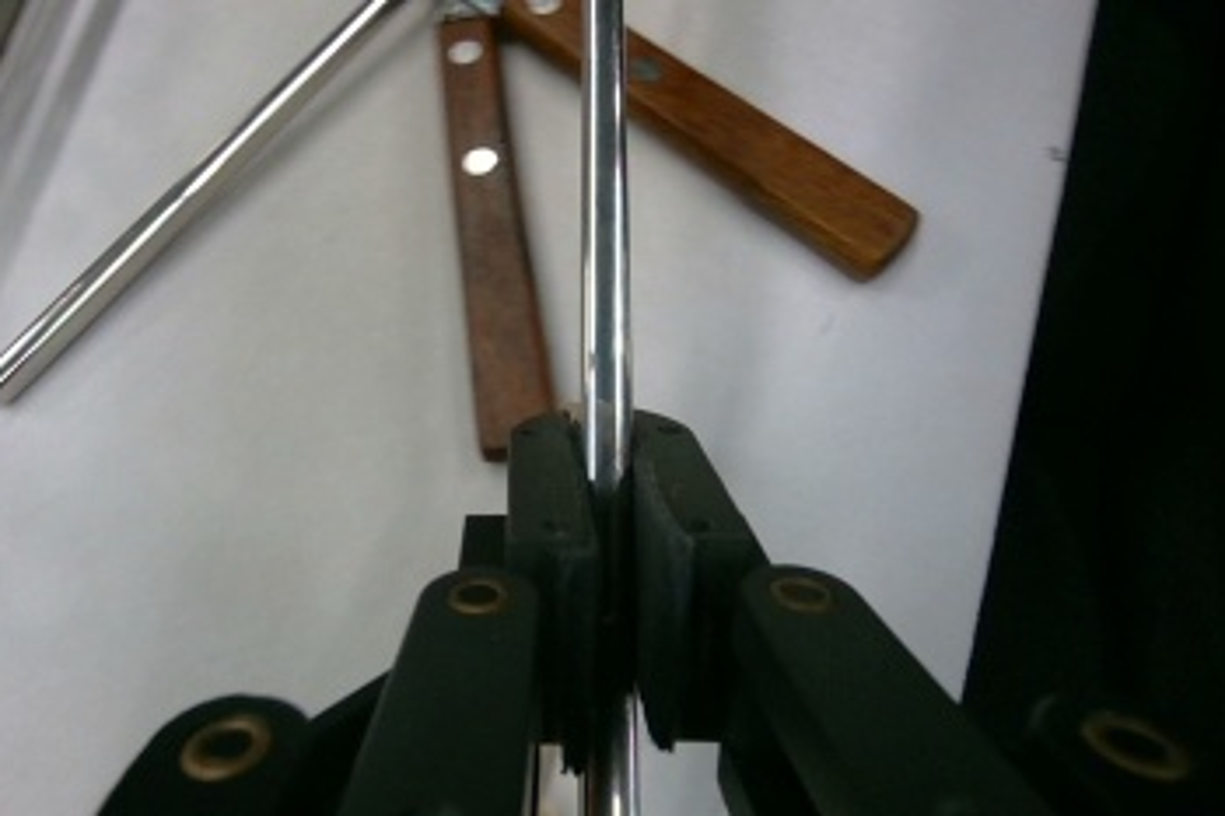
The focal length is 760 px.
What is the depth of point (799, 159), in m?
0.146
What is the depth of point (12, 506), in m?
0.165
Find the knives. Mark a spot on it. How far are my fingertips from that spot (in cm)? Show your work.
Where the fingertips would meet: at (596, 472), depth ≈ 11.4 cm
Knives: at (491, 246), depth ≈ 15.2 cm
Ahead = object depth - fingertip depth = 15.2 - 11.4 = 3.8 cm
Right of the fingertips ≈ -1.7 cm
Down from the fingertips ≈ -4.2 cm
Distance = sqrt(ahead^2 + right^2 + down^2) = sqrt(3.8^2 + (-1.7)^2 + (-4.2)^2) = 5.9 cm
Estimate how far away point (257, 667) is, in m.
0.150
